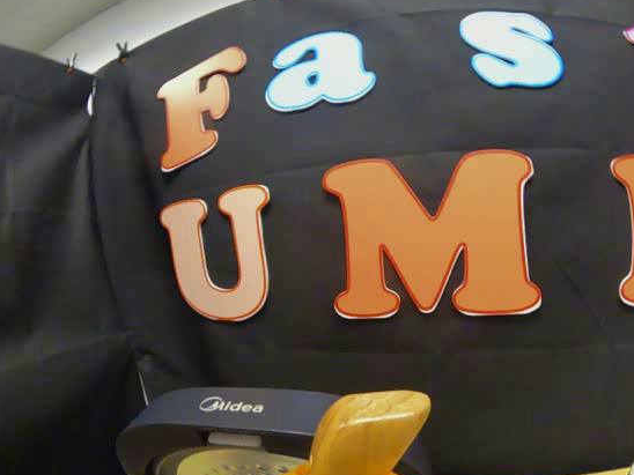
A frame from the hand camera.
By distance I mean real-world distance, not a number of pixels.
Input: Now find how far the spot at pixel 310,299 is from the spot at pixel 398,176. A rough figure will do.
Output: around 0.32 m
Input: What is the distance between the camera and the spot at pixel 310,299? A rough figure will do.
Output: around 0.73 m
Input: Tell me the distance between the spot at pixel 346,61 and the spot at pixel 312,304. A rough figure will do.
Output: around 0.61 m
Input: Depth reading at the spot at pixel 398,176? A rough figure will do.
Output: around 0.67 m
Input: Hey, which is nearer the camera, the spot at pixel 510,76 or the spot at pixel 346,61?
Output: the spot at pixel 510,76
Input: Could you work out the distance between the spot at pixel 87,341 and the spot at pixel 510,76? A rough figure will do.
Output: around 1.21 m
